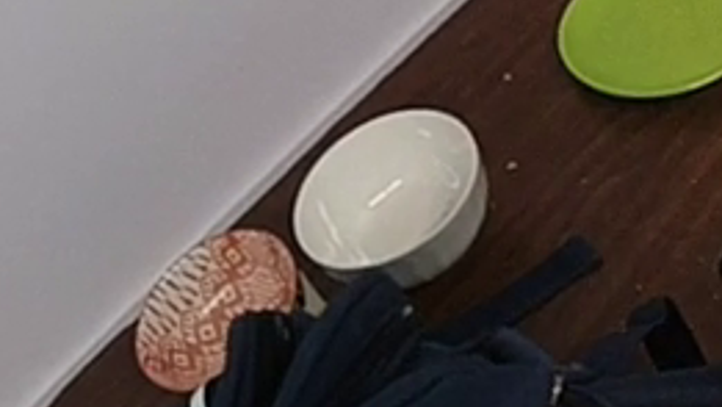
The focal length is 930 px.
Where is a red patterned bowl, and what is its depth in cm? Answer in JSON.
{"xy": [236, 272], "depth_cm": 61.1}
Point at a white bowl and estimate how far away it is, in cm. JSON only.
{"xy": [391, 203], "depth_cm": 56.5}
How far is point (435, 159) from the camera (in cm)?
55.4
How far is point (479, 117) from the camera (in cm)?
64.9
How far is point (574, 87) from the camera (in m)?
0.623
